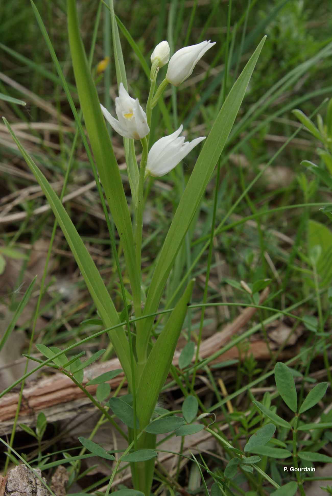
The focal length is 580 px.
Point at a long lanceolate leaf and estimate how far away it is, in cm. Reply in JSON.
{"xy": [196, 190], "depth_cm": 22.3}
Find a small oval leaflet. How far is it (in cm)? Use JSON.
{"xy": [286, 385], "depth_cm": 22.0}
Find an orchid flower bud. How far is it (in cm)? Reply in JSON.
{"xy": [168, 153], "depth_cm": 22.0}
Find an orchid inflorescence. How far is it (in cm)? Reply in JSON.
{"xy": [140, 119], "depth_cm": 20.6}
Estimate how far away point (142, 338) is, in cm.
23.2
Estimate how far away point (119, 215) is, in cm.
22.0
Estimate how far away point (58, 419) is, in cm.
27.7
